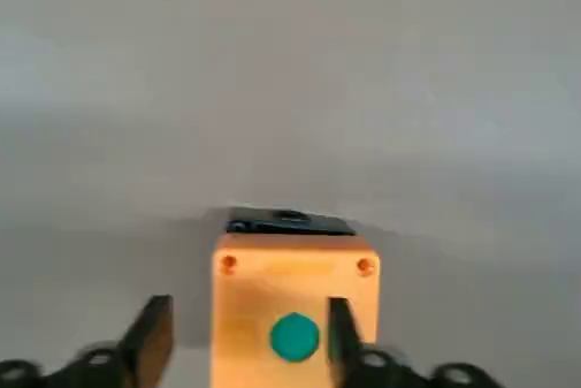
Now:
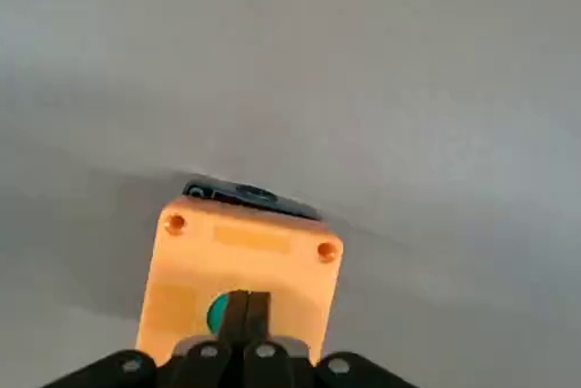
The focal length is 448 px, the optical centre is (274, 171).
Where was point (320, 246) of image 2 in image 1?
[359, 263]
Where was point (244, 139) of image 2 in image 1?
[271, 168]
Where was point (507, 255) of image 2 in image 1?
[538, 233]
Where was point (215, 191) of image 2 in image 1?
[255, 223]
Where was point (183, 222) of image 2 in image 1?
[234, 262]
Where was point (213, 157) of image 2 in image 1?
[245, 188]
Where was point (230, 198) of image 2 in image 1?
[269, 227]
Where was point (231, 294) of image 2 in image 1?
[289, 317]
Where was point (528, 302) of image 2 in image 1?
[565, 275]
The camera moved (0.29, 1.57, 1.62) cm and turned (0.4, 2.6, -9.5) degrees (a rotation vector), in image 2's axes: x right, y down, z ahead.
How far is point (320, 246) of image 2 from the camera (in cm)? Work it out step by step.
In image 1: (359, 263)
Lens distortion: small
With the camera's turn undone = (359, 263) rotated by (-0.4, -2.6, 9.5) degrees = (322, 277)
Disparity in y = 277 - 246 = 31 px
Pixels from centre = 277 - 171 = 106 px
Depth = (focal length · move down - pixels from centre · move ahead) / disparity = (448 · 1.57 - 106 · 1.62) / 31 = (703.36 - 171.72) / 31 = 531.64 / 31 = 17.1 cm
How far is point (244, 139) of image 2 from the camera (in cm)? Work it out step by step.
In image 1: (271, 168)
Lens distortion: small
With the camera's turn undone = (271, 168) rotated by (-0.4, -2.6, 9.5) degrees = (251, 169)
Disparity in y = 169 - 139 = 30 px
Pixels from centre = 169 - 171 = -2 px
Depth = (focal length · move down - pixels from centre · move ahead) / disparity = (448 · 1.57 - (-2) · 1.62) / 30 = (703.36 - (-3.24)) / 30 = 706.6 / 30 = 23.6 cm
